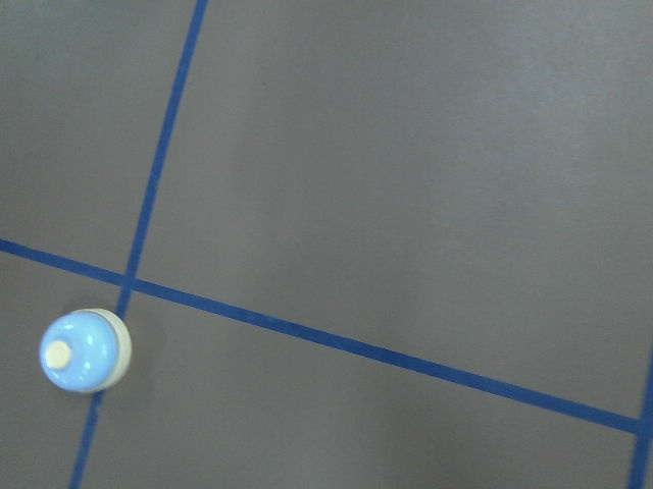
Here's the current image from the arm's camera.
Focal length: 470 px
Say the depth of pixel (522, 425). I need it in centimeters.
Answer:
About 33.6cm.
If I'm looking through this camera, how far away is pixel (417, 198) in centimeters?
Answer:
About 36.5cm.
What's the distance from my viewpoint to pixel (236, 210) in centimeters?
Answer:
About 38.5cm.
